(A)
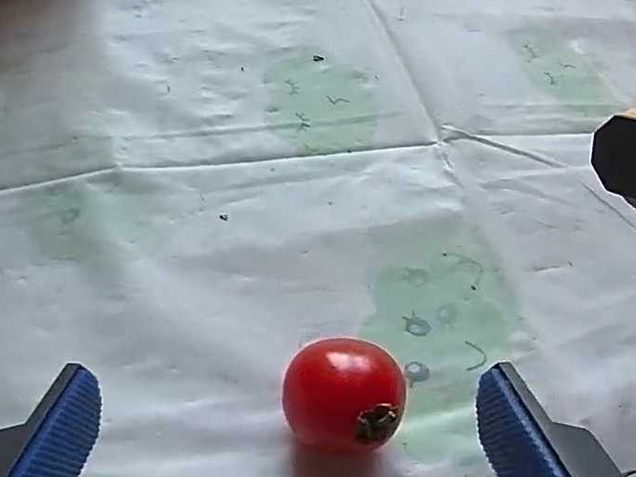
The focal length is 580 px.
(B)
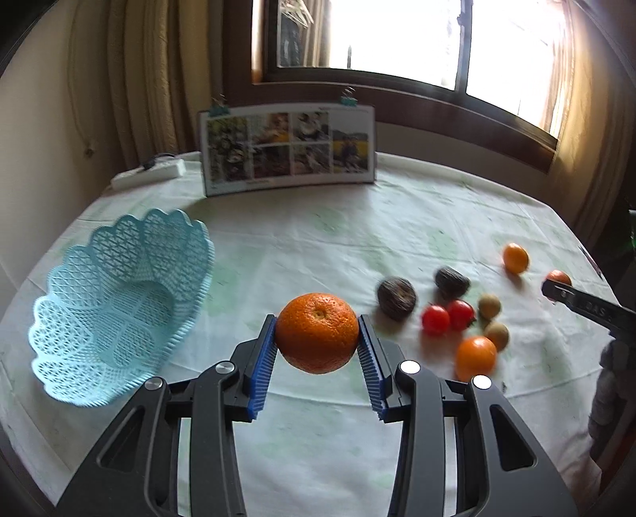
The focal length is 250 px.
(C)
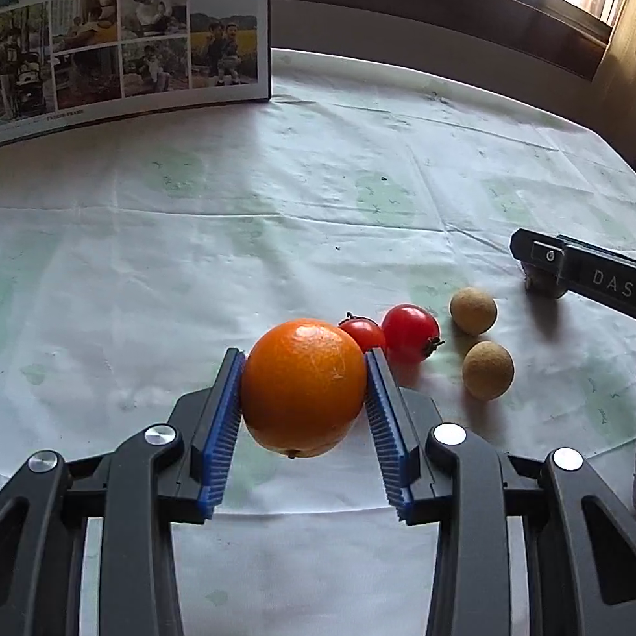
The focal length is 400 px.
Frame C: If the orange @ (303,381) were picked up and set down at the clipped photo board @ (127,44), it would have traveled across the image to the left.
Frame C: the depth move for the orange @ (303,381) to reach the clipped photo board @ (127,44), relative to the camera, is farther
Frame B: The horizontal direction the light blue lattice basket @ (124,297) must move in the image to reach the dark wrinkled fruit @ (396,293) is right.
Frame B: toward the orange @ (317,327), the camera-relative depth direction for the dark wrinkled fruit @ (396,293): closer
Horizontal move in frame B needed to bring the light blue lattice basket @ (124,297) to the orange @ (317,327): right.
